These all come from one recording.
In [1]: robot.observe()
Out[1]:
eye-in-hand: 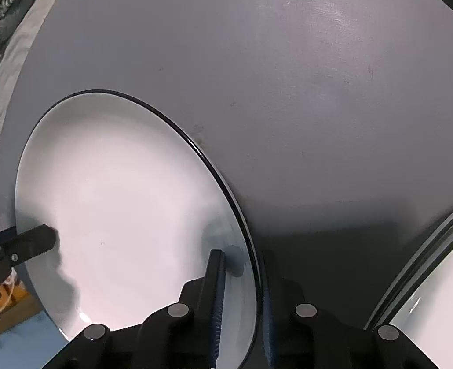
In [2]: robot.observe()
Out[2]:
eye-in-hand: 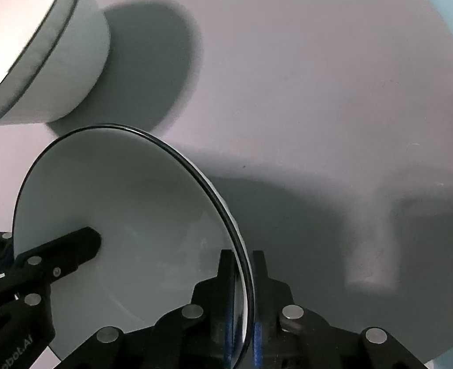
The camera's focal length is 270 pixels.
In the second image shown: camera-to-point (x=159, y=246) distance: 0.14 meters.
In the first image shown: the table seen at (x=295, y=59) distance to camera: 0.11 meters.
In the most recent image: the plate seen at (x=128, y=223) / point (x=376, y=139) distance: 0.14 meters.
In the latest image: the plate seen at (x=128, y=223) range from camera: 0.14 meters.
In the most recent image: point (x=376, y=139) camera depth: 0.13 meters.
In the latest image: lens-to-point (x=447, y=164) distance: 0.12 meters.
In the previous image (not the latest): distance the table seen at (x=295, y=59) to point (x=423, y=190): 0.08 meters.
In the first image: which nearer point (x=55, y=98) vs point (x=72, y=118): Point (x=72, y=118).
